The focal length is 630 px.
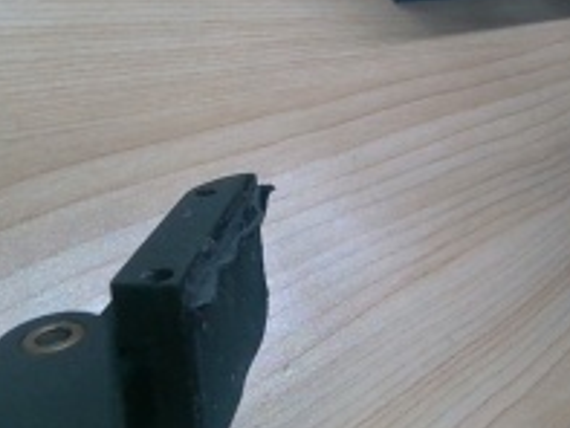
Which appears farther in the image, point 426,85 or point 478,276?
point 426,85

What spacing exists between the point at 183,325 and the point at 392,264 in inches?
5.14

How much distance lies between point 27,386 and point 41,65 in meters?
0.15

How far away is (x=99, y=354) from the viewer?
0.242ft

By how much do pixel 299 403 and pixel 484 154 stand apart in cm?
13.8

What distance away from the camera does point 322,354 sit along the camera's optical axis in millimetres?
172

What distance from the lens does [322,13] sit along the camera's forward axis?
26.3cm

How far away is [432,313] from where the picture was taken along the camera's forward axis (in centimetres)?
19.2

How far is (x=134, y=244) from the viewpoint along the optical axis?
17.3cm

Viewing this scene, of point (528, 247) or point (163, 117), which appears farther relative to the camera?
point (528, 247)

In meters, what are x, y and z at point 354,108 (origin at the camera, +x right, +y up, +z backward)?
(0.027, 0.039, -0.235)

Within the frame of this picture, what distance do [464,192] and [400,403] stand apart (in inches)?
3.66

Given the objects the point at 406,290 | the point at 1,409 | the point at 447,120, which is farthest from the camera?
the point at 447,120

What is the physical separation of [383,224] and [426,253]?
1.8 cm

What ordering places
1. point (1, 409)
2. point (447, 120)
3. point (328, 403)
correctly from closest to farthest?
point (1, 409), point (328, 403), point (447, 120)

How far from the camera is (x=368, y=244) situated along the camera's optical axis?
0.20 m

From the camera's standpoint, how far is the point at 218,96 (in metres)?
0.21

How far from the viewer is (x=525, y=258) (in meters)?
0.22

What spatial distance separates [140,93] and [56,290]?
0.232ft

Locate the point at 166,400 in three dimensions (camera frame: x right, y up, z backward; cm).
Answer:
(-1.4, -2.3, -8.0)

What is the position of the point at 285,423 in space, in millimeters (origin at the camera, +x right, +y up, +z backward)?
(1, -52, -157)

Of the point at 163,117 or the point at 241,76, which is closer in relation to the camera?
the point at 163,117

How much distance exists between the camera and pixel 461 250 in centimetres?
21.3
